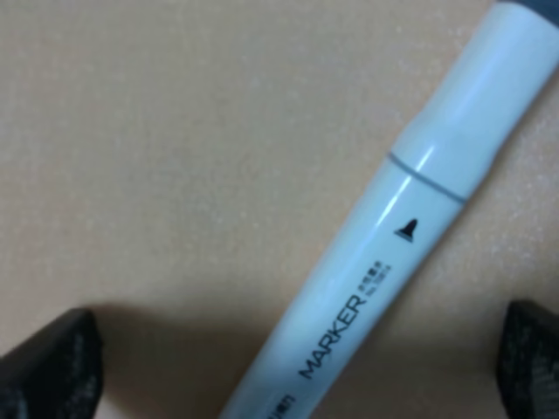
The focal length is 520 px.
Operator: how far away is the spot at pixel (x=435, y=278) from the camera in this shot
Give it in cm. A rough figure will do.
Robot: Close to 12 centimeters.
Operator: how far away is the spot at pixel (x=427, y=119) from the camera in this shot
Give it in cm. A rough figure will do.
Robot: Close to 10 centimeters.
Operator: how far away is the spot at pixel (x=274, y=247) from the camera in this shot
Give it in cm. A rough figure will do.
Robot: Close to 12 centimeters.
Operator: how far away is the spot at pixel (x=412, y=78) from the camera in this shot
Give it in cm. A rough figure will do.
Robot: Close to 10 centimeters.
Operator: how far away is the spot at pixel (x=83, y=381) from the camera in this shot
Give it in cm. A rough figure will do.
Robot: Close to 11 centimeters.
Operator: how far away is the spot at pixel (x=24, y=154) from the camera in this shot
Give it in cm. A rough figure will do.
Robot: Close to 11 centimeters.
